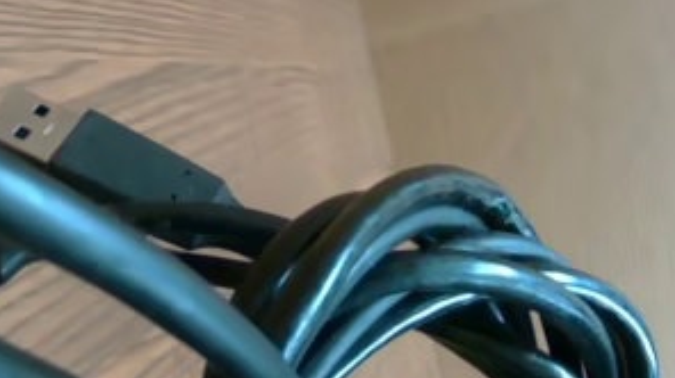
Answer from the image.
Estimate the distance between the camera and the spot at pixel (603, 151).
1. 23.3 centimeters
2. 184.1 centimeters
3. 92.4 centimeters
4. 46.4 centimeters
3
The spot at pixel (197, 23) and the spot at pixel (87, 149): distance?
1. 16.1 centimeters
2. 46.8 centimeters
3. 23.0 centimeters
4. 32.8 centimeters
4
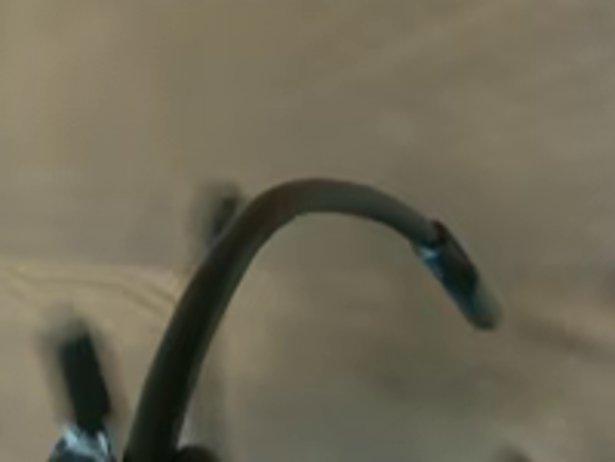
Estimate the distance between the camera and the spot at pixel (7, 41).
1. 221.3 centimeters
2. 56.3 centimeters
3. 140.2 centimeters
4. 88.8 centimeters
2
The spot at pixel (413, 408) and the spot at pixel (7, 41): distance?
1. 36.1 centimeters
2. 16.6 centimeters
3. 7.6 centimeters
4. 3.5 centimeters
1
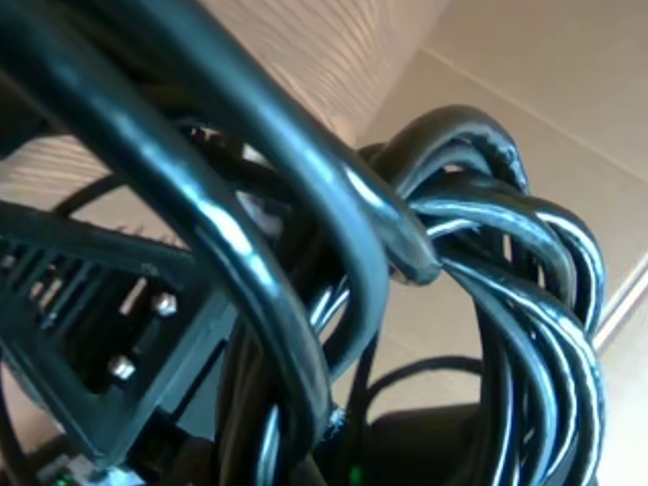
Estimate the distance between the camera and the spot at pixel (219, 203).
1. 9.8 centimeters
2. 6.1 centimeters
2
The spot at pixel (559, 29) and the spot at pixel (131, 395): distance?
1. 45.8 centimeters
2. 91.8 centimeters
2
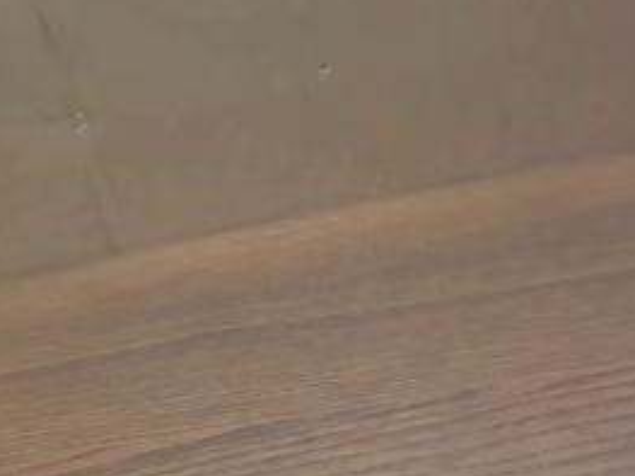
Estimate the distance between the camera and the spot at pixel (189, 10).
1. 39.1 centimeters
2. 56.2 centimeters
2
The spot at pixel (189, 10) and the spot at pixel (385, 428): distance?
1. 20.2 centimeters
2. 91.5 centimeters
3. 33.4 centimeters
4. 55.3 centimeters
3
